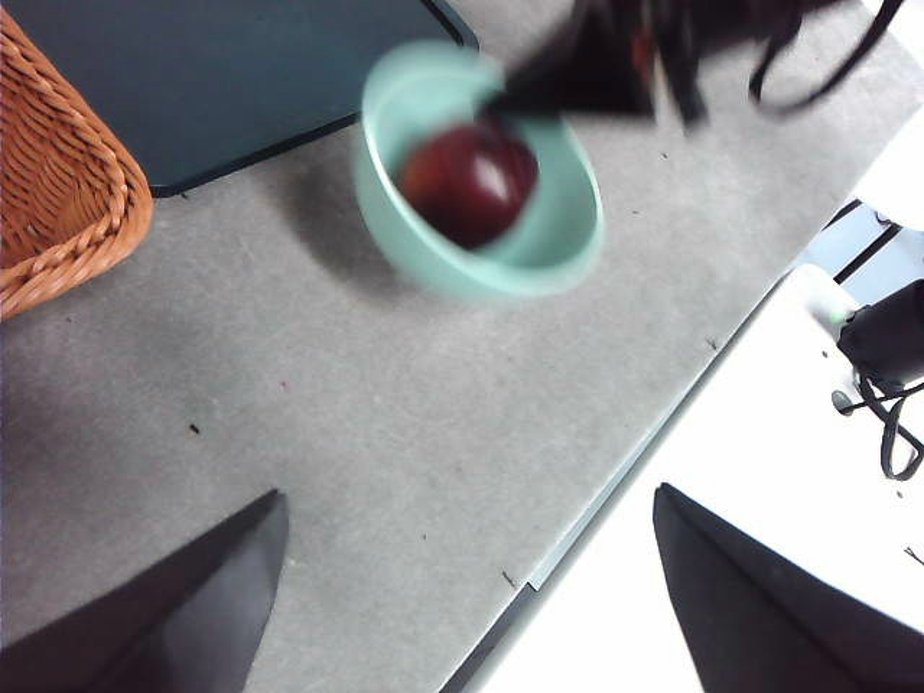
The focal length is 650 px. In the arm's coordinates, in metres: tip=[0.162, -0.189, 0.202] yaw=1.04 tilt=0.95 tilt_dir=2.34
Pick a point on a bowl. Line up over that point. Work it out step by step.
Bowl: at (482, 279)
Going straight down, the gripper lands at: (321, 636)
Gap right in the picture ≈ 0.044 m
Gap up in the picture ≈ 0.140 m
Picture right, in the arm's axes = (cos(yaw), sin(yaw)) = (cos(1.04), sin(1.04)) = (0.506, 0.862)
Picture up, in the arm's axes = (-sin(yaw), cos(yaw)) = (-0.862, 0.506)
Move = gap right × picture right + gap up × picture up = 0.044 × (0.506, 0.862) + 0.140 × (-0.862, 0.506) = (-0.098, 0.109) m
Goal = tip + move = (0.162, -0.189) + (-0.098, 0.109) = (0.064, -0.080) m
Distance to move = √((-0.098)² + 0.109²) = 0.147 m
Lined up already (within 0.02 m)? 0.147 ≥ 0.02, so no
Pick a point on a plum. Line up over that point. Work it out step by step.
Plum: at (471, 182)
Going straight down, the gripper lands at: (321, 636)
Gap right in the picture ≈ 0.035 m
Gap up in the picture ≈ 0.184 m
Picture right, in the arm's axes = (cos(yaw), sin(yaw)) = (cos(1.04), sin(1.04)) = (0.506, 0.862)
Picture up, in the arm's axes = (-sin(yaw), cos(yaw)) = (-0.862, 0.506)
Move = gap right × picture right + gap up × picture up = 0.035 × (0.506, 0.862) + 0.184 × (-0.862, 0.506) = (-0.141, 0.123) m
Goal = tip + move = (0.162, -0.189) + (-0.141, 0.123) = (0.021, -0.066) m
Distance to move = √((-0.141)² + 0.123²) = 0.187 m
Lined up already (within 0.02 m)? 0.187 ≥ 0.02, so no
